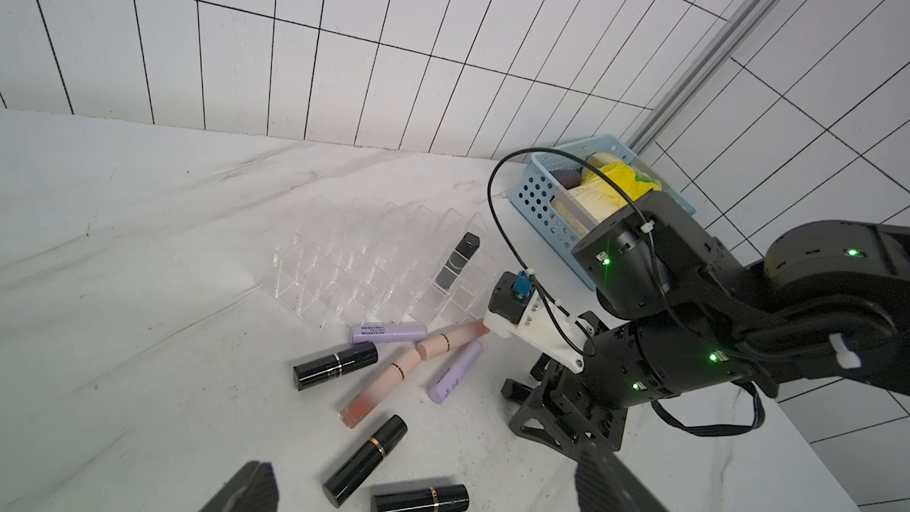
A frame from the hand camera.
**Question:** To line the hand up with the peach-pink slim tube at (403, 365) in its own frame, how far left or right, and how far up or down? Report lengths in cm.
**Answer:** 0.1 cm to the left, 15.9 cm down

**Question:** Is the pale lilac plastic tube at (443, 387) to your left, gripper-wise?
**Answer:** no

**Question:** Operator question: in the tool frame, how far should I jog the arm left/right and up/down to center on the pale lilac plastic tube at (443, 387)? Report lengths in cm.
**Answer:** 3.8 cm to the right, 17.9 cm down

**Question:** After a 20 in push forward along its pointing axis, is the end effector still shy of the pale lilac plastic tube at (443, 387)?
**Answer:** no

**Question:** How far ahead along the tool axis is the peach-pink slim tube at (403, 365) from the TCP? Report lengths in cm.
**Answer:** about 21.6 cm

